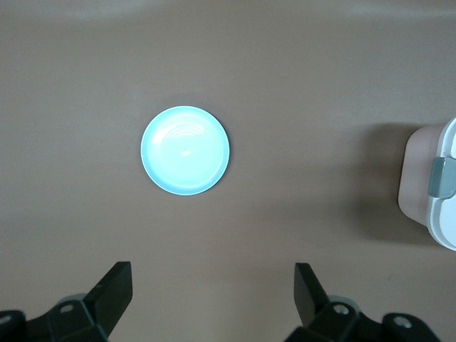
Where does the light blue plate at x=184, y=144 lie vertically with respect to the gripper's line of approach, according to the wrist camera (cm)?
8.8 cm up.
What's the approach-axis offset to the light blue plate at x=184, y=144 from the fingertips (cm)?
The light blue plate at x=184, y=144 is 43.1 cm ahead.
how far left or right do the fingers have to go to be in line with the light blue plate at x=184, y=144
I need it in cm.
Maybe 8.8 cm to the left.
